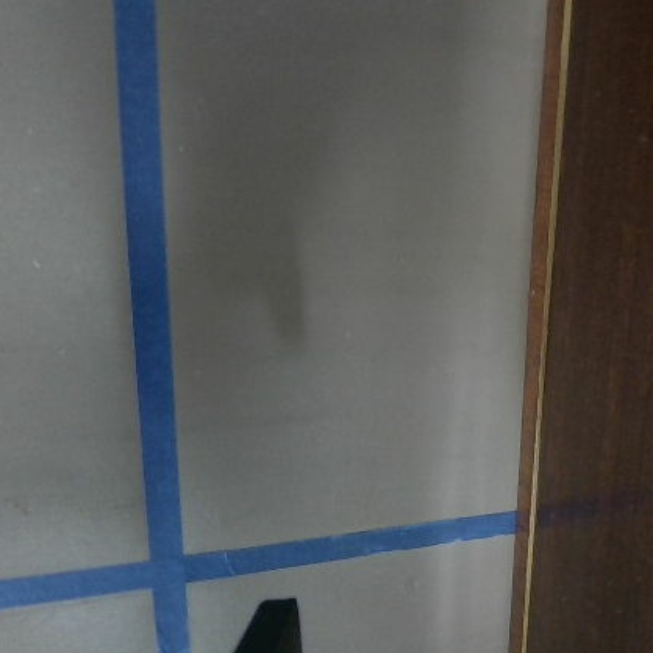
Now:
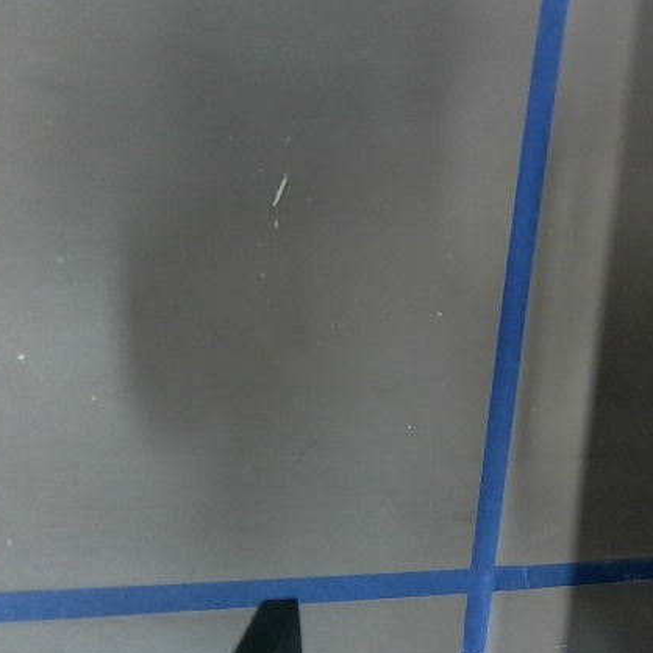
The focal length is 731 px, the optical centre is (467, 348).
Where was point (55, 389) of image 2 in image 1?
out of view
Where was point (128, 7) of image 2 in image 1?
out of view
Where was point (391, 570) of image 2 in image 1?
[38, 572]
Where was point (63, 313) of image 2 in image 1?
out of view
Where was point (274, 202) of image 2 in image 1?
out of view
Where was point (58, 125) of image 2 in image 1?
out of view
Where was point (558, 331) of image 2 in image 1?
[212, 278]
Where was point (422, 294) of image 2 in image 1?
[1, 242]
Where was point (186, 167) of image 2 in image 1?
out of view
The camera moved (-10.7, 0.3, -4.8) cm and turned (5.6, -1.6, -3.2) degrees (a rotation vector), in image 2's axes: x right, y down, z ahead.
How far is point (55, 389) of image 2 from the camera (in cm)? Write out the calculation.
Same point in image 1: out of view, so can't triangulate
Depth ~ 22.2 cm
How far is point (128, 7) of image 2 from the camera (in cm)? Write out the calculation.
Same point in image 1: out of view, so can't triangulate
Depth ~ 20.5 cm
